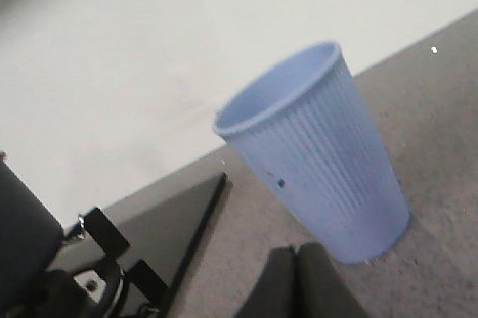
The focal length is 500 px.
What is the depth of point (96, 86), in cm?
61.0
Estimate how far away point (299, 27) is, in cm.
55.6
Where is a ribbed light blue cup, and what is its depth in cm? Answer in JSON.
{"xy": [299, 126], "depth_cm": 24.3}
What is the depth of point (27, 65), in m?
0.608
